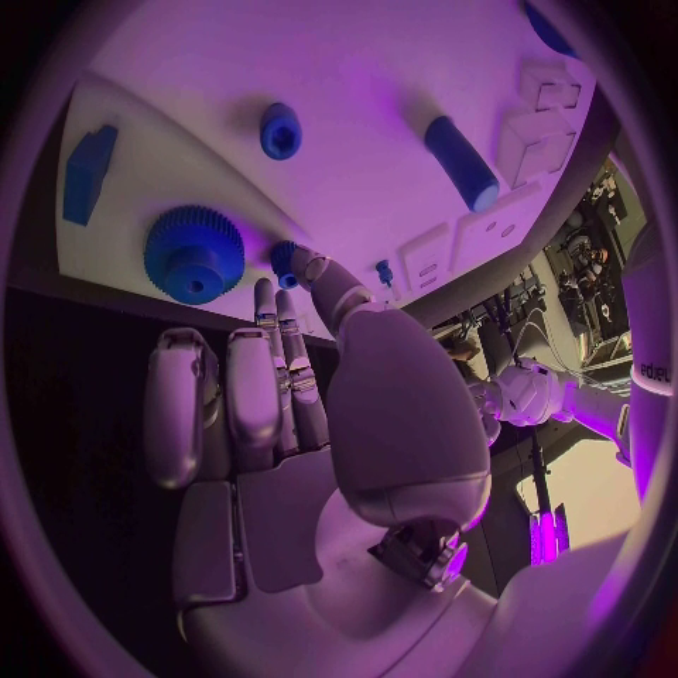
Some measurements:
Tell me how far it is between the blue gear at (192,254) and the long blue cylinder at (462,161). (Unit: centimetres) A rough figure will do. Answer in JSON.
Answer: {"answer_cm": 13}
Relative to the camera, is the spot at (184,242) farther off than the round blue knob at (281,130)? Answer in JSON.
Answer: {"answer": true}
Find the real distance, not the image one, between the small blue peg at (384,273) and the round blue knob at (281,130). (Unit: centimetres) A rough figure will do. Answer in JSON.
Answer: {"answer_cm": 15}
